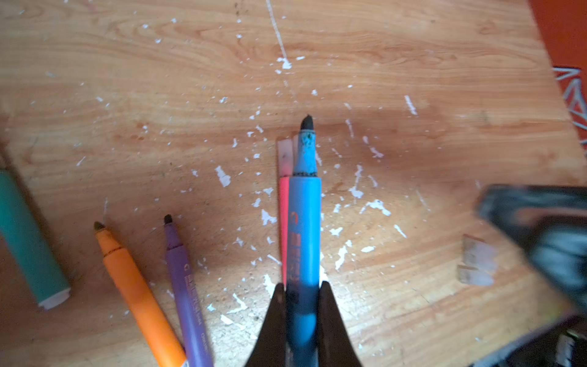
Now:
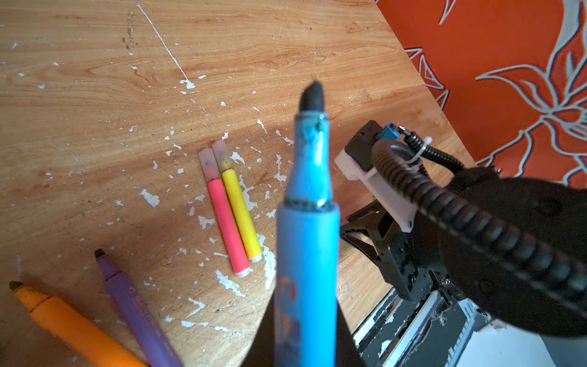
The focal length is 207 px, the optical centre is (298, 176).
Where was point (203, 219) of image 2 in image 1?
[266, 215]
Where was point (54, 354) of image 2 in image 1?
[114, 300]
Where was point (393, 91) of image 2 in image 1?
[521, 120]
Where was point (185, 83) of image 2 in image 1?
[282, 61]
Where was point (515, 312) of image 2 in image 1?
moved
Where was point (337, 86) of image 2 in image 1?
[450, 98]
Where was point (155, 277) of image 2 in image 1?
[209, 260]
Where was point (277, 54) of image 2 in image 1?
[386, 46]
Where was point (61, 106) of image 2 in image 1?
[169, 64]
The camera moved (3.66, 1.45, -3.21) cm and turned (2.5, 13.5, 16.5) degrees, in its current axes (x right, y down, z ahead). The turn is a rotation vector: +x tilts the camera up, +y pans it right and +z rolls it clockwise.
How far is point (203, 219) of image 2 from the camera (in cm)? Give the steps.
Match in image 1: (266, 215)
Lens distortion: small
With the camera's turn undone = (266, 215) rotated by (-2.5, -13.5, -16.5) degrees = (228, 242)
Parallax in x = 228 - 203 = 25 px
Pixels from centre = 228 - 298 = -70 px
Depth = (focal length * move right - pixels from centre * move ahead) / parallax = (207 * 3.66 - (-70) * (-3.21)) / 25 = (757.62 - 224.7) / 25 = 532.92 / 25 = 21.3 cm
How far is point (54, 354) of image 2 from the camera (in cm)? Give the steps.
Match in image 1: (114, 300)
Lens distortion: small, but non-square pixels can throw off triangulation
Depth by eye ≈ 15.1 cm
